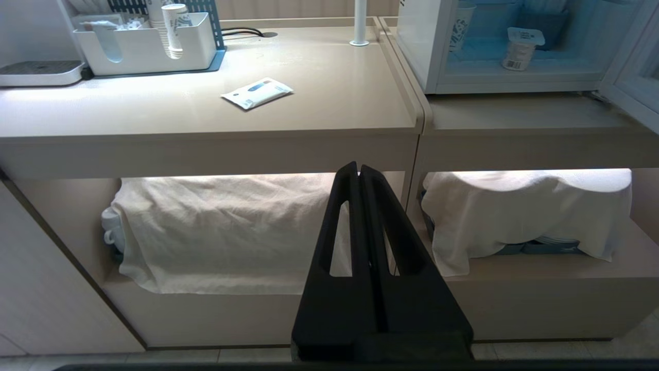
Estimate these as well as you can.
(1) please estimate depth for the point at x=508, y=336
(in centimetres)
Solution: around 114.4 cm
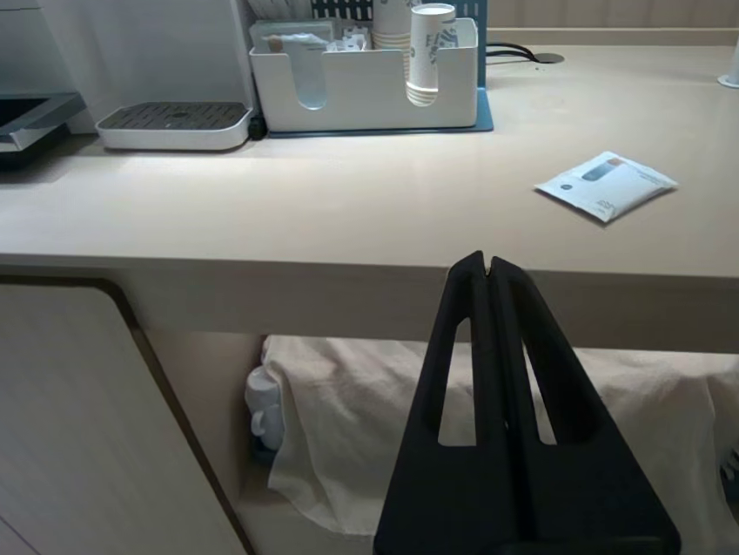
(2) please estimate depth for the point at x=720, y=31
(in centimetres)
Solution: around 92.3 cm
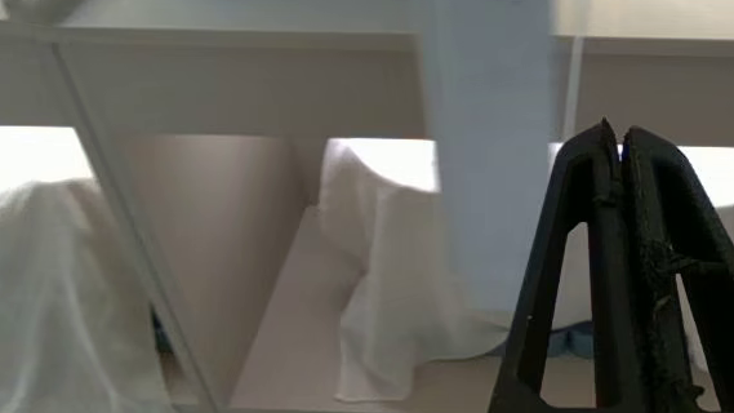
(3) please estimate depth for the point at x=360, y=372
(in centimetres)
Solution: around 99.3 cm
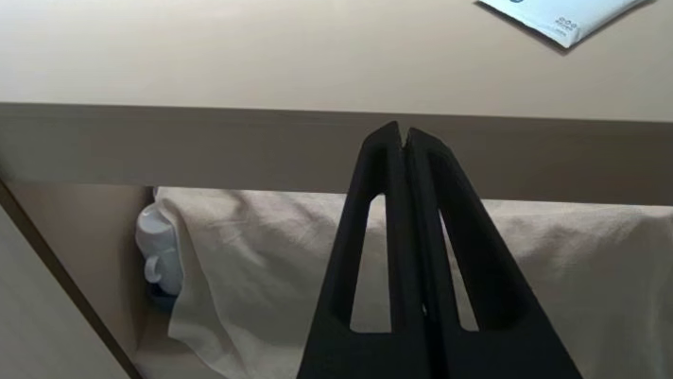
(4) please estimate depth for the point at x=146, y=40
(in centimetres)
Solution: around 51.3 cm
